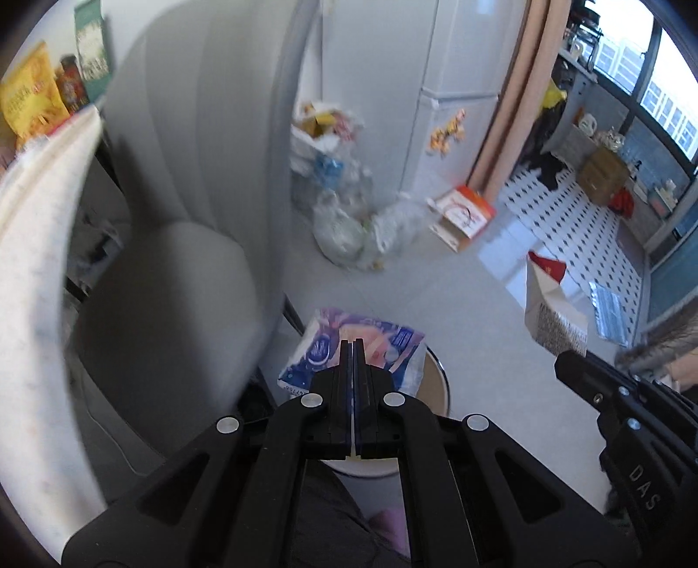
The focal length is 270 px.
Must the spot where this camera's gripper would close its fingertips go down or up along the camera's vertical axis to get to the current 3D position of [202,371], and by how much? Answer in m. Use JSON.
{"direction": "down", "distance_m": 0.105}

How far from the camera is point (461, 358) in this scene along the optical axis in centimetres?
82.3

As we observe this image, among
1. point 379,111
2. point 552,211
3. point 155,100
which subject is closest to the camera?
point 155,100

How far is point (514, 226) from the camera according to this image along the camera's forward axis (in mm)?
1168

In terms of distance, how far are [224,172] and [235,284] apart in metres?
0.184

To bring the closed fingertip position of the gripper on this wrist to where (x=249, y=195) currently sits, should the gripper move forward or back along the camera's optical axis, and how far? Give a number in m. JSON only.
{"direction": "forward", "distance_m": 0.144}

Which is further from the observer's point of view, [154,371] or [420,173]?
[420,173]

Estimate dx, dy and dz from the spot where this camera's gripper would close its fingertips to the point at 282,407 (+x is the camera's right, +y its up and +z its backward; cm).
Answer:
(-2.0, -0.4, 5.7)

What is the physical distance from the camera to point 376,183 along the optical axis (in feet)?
3.215

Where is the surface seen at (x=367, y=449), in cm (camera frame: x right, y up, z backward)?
(0.5, -4.9, -6.7)

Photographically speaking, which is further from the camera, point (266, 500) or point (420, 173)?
point (420, 173)

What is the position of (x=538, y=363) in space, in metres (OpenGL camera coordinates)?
(0.736, -0.322, -0.815)

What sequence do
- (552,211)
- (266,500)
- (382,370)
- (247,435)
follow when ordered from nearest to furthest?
(266,500) → (247,435) → (382,370) → (552,211)

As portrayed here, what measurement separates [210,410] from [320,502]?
0.674 feet

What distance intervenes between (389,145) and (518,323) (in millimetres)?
824

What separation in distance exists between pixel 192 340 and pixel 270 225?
243 mm

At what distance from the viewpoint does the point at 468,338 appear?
85.8cm

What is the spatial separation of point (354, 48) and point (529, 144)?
1.192 m

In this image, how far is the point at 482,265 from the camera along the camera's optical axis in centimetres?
102.2

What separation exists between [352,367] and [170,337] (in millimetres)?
401

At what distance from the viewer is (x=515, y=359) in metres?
0.823

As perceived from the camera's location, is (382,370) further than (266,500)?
Yes

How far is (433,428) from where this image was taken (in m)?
0.064

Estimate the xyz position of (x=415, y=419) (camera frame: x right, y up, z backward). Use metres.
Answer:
(0.019, -0.040, -0.069)

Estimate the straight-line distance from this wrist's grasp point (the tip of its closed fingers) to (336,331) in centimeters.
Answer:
1.8

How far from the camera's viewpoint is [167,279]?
1.372 ft

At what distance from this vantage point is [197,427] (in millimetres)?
312
